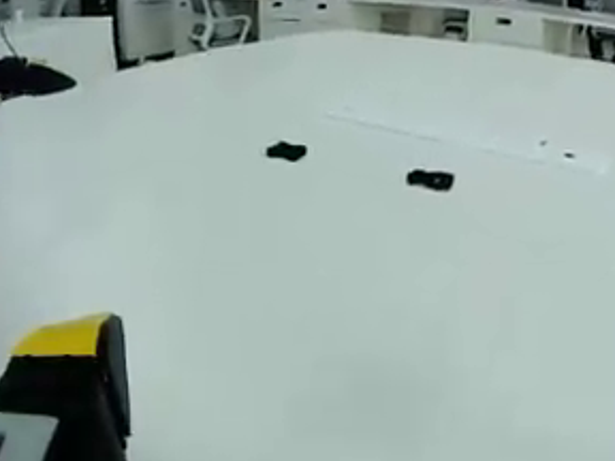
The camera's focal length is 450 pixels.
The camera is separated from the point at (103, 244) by 25.5 cm.
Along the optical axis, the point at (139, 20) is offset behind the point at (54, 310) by 389.3 cm.
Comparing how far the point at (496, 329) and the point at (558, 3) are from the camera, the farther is the point at (558, 3).
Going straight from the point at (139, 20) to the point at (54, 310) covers 474.8 cm.
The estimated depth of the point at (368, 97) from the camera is 49.9 cm.
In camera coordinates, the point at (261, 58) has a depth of 72.8 cm.
